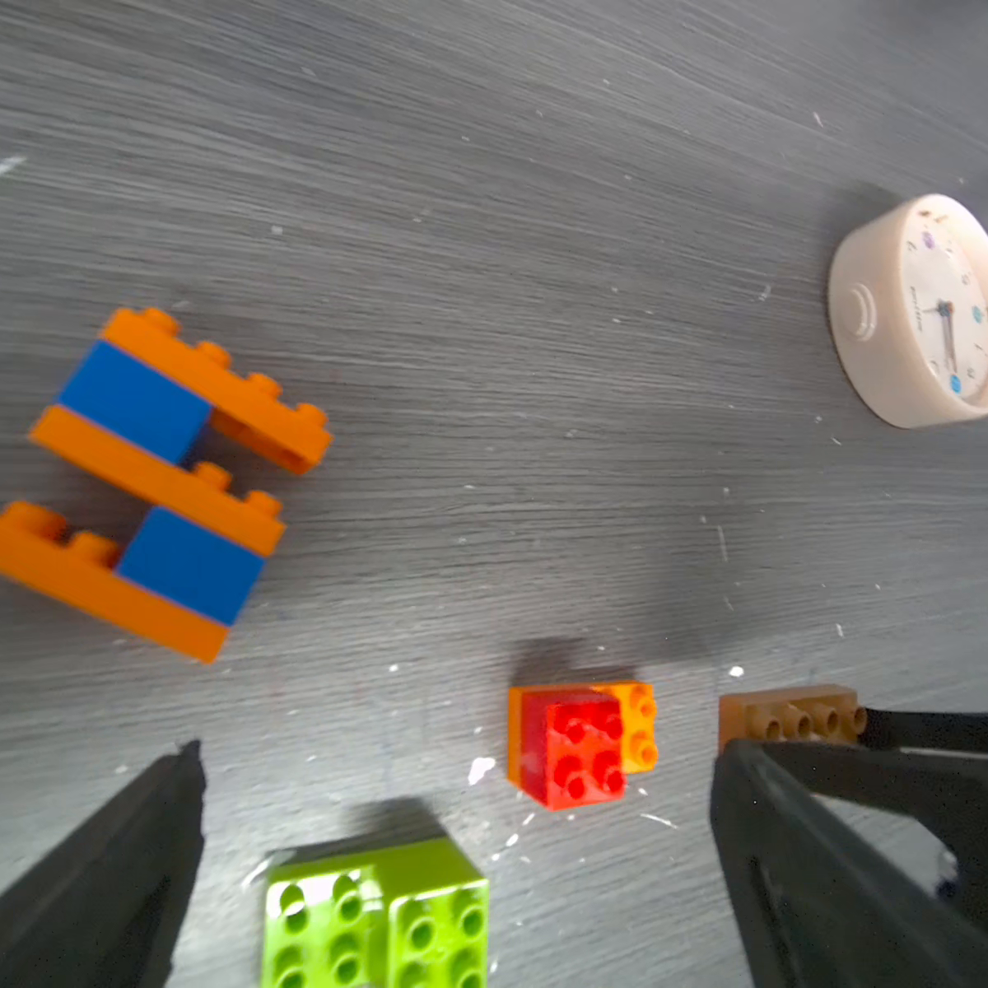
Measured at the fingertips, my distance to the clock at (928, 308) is 39.3 cm.
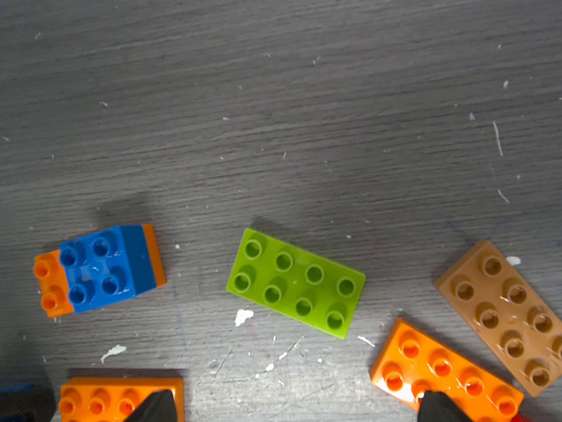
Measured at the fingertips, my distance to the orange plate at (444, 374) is 8.8 cm.
